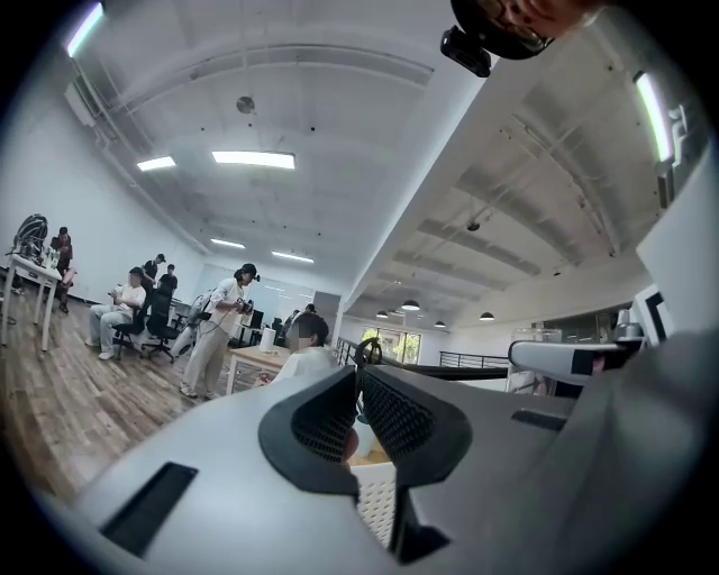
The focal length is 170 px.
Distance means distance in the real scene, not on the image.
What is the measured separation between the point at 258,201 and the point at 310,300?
320.8cm

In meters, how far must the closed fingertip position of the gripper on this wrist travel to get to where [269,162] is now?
2.363

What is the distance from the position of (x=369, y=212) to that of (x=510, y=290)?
5.608m

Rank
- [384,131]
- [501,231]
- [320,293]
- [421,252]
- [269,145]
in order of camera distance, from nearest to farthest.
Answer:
[384,131] < [269,145] < [501,231] < [421,252] < [320,293]

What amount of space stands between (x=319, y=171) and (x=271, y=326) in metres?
4.451

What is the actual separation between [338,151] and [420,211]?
1.921m

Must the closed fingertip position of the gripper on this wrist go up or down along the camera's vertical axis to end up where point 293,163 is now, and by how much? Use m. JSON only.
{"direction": "up", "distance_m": 1.428}

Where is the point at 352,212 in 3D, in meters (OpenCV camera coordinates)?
(-0.115, -1.531, 3.549)

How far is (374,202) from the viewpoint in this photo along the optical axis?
3.166m

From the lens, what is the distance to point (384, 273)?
232.89 inches

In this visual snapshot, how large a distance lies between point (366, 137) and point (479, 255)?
3.997m

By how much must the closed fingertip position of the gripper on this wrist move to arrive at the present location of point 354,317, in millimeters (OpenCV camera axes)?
(-122, 1233, 6128)

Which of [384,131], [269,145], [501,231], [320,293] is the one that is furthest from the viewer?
[320,293]

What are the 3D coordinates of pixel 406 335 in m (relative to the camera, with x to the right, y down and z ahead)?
(1.803, 1.950, 6.016)

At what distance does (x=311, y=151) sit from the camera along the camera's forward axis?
2.245 m

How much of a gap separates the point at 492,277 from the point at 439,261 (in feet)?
7.402

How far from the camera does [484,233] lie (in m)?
3.236

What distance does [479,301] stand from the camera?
592.2 cm

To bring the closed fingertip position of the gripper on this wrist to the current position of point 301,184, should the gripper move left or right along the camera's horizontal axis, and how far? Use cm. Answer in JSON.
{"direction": "left", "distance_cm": 109.3}

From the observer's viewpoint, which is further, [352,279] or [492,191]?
[352,279]

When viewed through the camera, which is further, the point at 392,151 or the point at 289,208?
the point at 289,208

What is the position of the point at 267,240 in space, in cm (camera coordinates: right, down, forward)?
(-306.2, -143.7, 534.1)

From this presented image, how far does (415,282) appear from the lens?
5.958 metres

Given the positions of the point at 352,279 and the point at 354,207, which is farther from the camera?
the point at 352,279

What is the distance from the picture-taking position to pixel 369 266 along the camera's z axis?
2.466 meters

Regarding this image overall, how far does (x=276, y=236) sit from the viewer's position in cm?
498.5

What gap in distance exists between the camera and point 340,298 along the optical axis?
552.0 centimetres
